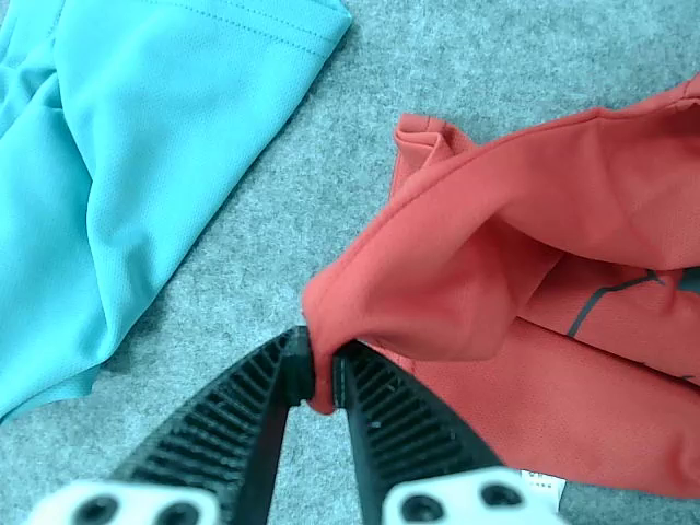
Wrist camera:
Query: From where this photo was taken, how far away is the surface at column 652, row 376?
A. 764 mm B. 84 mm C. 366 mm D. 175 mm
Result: D. 175 mm
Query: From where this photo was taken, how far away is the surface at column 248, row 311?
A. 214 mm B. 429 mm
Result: A. 214 mm
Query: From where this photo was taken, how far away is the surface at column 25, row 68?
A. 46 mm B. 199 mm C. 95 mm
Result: B. 199 mm
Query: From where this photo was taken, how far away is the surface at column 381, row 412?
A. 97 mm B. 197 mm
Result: A. 97 mm
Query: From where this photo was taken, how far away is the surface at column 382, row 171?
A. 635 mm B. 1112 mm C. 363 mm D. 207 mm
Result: D. 207 mm
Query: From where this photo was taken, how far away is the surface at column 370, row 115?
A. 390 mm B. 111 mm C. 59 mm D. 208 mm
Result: D. 208 mm
